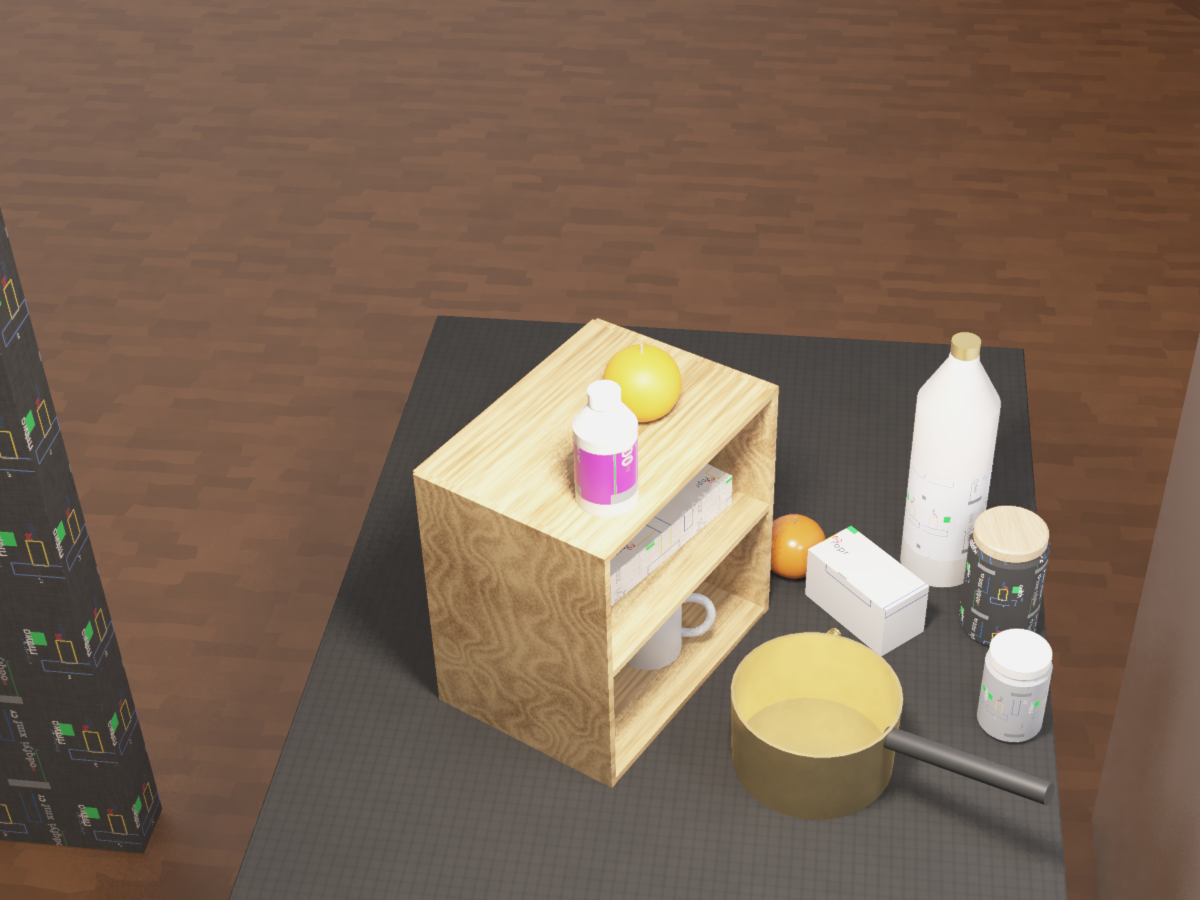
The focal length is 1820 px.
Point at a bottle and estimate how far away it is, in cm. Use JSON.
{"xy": [605, 453], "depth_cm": 164.2}
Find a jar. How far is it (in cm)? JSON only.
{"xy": [1004, 573], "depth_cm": 190.6}
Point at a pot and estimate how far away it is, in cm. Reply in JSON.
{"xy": [832, 717], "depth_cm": 190.1}
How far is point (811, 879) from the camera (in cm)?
174.5
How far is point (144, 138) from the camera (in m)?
4.857
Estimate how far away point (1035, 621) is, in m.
1.972
